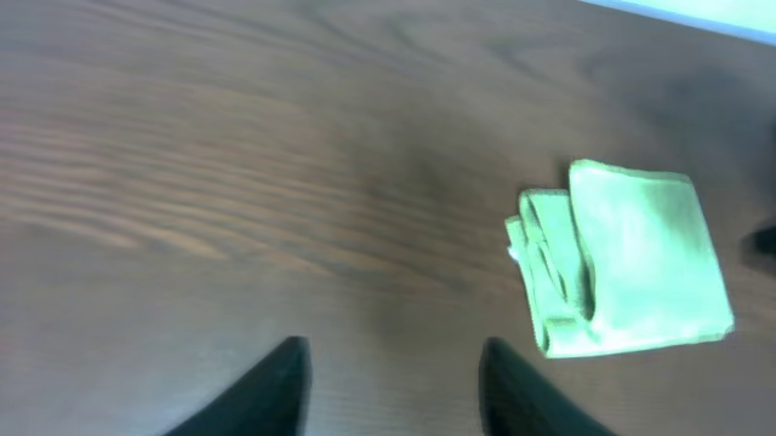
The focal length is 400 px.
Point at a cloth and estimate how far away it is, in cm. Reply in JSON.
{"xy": [612, 250], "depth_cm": 33.1}
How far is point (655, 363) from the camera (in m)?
0.303
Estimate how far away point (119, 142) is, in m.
0.295
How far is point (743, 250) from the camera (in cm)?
35.4
